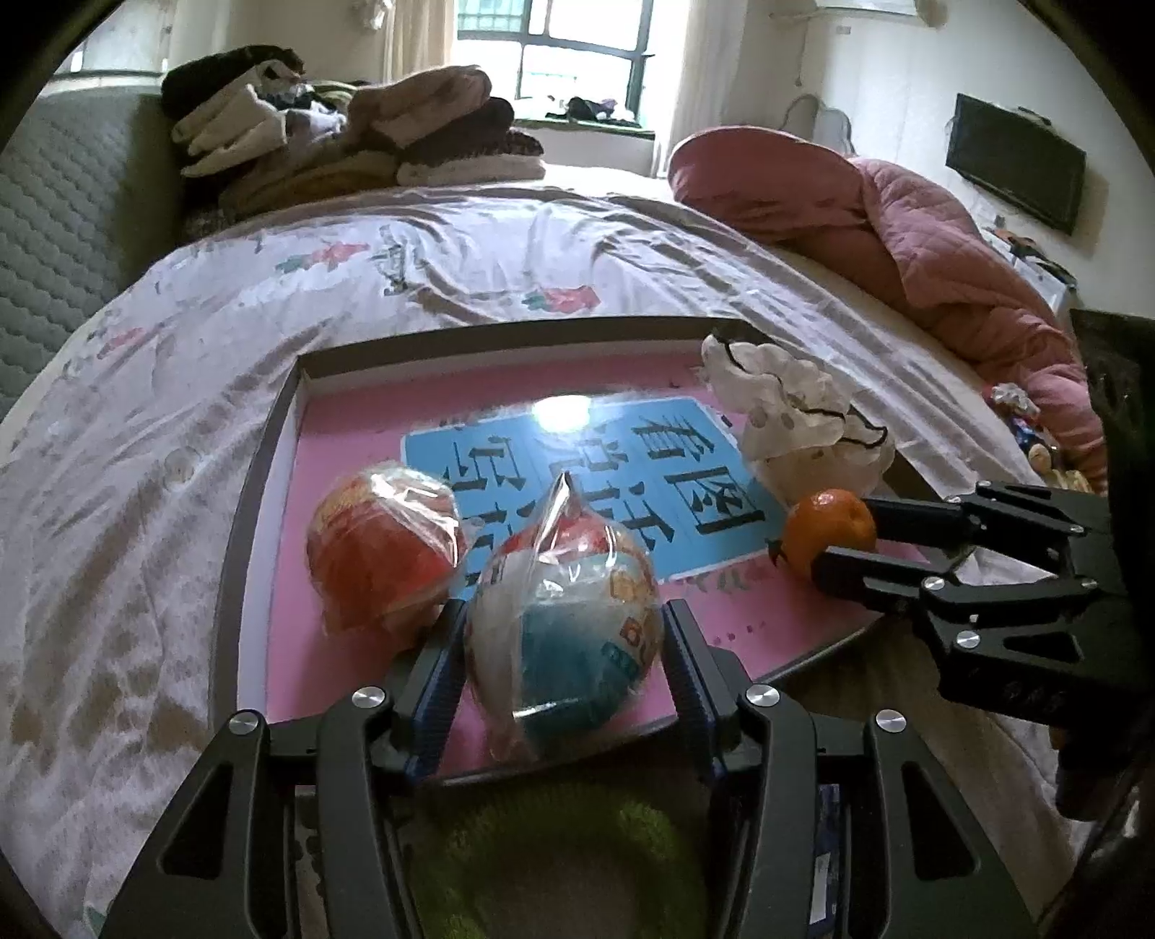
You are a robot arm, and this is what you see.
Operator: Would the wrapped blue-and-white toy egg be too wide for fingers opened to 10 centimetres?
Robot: no
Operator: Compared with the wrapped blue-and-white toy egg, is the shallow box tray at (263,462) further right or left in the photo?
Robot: left
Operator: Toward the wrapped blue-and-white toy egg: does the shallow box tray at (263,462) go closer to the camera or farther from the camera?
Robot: closer
